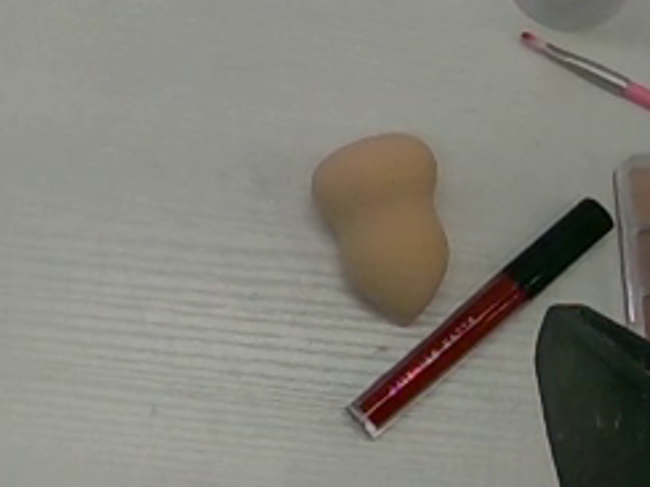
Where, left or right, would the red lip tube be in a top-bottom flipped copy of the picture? right
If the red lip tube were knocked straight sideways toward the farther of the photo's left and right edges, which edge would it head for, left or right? left
